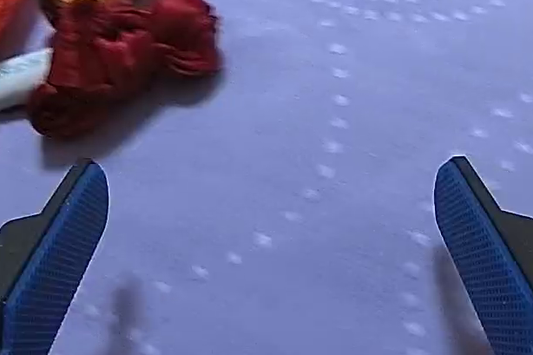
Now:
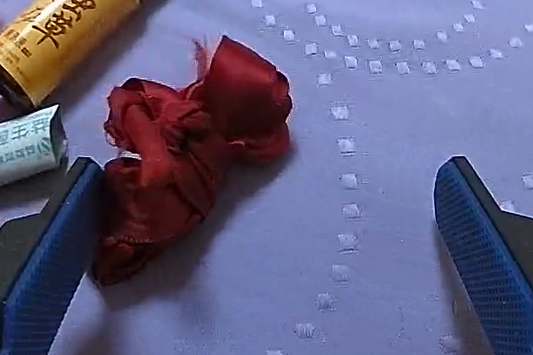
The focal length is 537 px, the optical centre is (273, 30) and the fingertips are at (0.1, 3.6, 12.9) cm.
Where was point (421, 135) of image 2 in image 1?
[405, 71]
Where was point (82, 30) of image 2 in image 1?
out of view
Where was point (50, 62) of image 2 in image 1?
out of view
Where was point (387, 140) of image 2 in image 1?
[375, 72]
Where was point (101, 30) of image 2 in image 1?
out of view
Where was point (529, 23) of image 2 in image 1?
out of view
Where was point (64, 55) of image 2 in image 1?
out of view
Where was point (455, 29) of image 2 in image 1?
out of view
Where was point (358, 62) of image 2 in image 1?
[356, 11]
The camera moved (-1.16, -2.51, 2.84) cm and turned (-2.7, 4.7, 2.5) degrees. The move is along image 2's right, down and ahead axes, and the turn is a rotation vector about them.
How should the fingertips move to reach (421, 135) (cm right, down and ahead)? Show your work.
Match in image 1: (405, 71)
Lens distortion: small
Without the rotation = (405, 71) rotated by (2.7, -4.7, -2.5) degrees = (360, 40)
Shift in y = 40 - 135 = -95 px
Pixels from centre = 40 - 30 = 10 px
Depth = (focal length * move down - pixels from centre * move ahead) / shift = (537 * (-2.51) - 10 * 2.84) / (-95) = (-1347.87 - 28.4) / (-95) = -1376.27 / (-95) = 14.5 cm
Right of the camera: about 4.2 cm
Down from the camera: about 3.0 cm
From the fingertips = (right, down, depth) - fingertips = (4.2, 3.0, 14.5) - (0.1, 3.6, 12.9) = (4.1, -0.6, 1.6) cm
Between the fingers? no
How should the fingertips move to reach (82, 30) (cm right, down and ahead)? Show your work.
Match in image 1: out of view, so can't triangulate
Depth: about 14.8 cm
Right of the camera: about -5.5 cm
Down from the camera: about 0.0 cm
From the fingertips = (right, down, depth) - fingertips = (-5.5, 0.0, 14.8) - (0.1, 3.6, 12.9) = (-5.6, -3.6, 1.9) cm
Between the fingers? no
